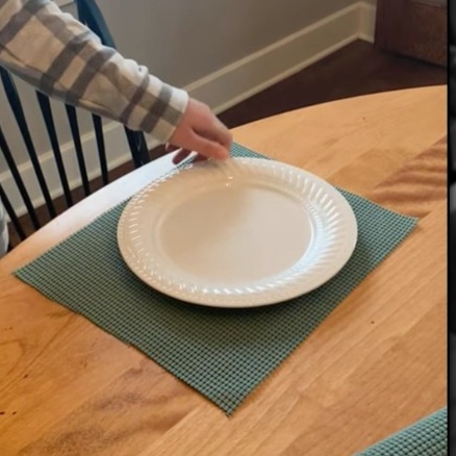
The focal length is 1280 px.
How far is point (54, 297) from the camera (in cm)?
146.6
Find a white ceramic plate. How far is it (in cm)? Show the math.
Pixel: (236, 233)
Edges: (118, 235), (355, 229)
Size in pixels = sqrt((355 - 118)**2 + (235 - 229)**2) = 237 px
Real size ~ 28.1 cm
Distance from the camera = focal length * real size / size in pixels = 1280 * 28.1 / 237 = 151.8 cm
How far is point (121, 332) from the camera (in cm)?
141.0
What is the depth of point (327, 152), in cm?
169.8
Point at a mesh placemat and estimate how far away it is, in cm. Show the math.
Pixel: (203, 329)
Edges: (22, 279), (350, 304)
Size in pixels = sqrt((350 - 22)**2 + (304 - 279)**2) = 329 px
Real size ~ 36.5 cm
Distance from the camera = focal length * real size / size in pixels = 1280 * 36.5 / 329 = 142.0 cm
